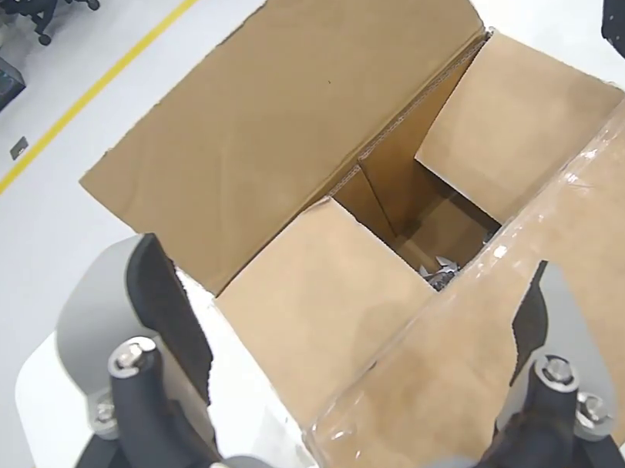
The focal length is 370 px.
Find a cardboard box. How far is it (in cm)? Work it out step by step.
Position in the image: (360, 135)
Edges: (274, 385), (589, 76)
Apparent span = sqrt((589 - 274)**2 + (385 - 76)**2) = 441 px
True span ~ 30.8 cm
Distance from the camera = focal length * true span / apparent span = 370 * 30.8 / 441 = 25.8 cm
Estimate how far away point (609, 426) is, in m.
0.077
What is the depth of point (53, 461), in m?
0.452
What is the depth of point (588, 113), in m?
0.254
